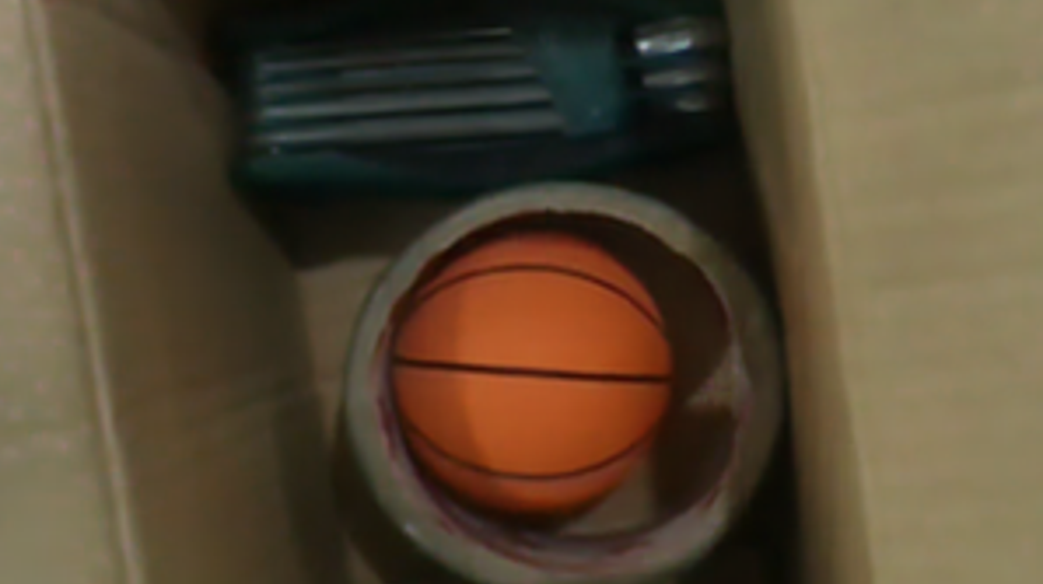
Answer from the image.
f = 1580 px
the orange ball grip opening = 5.7 centimeters
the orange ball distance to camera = 31.7 centimeters
